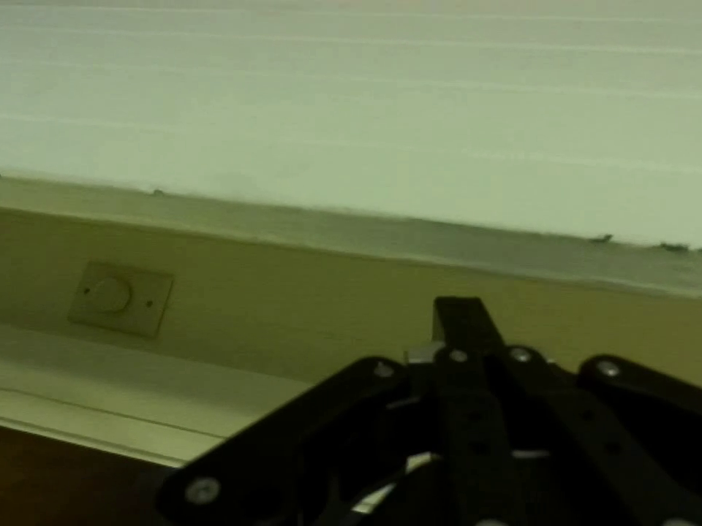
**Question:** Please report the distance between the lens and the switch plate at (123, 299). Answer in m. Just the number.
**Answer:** 0.589

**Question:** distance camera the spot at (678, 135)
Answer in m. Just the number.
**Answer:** 0.190

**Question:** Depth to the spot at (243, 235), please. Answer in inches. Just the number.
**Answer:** 7.1

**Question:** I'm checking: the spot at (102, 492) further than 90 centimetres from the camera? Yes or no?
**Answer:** yes

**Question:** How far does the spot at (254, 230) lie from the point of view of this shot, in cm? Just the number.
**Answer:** 17.9

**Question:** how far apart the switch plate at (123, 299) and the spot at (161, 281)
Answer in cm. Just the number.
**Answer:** 4.6

